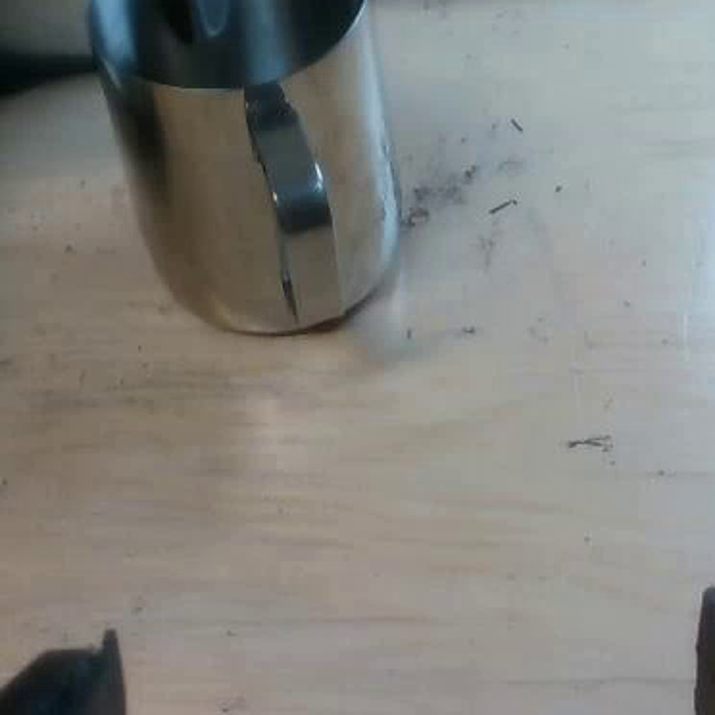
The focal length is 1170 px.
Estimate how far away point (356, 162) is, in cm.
31.5
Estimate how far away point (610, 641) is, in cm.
29.5
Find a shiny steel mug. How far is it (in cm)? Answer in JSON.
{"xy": [256, 164], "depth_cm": 29.5}
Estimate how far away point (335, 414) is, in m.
0.34
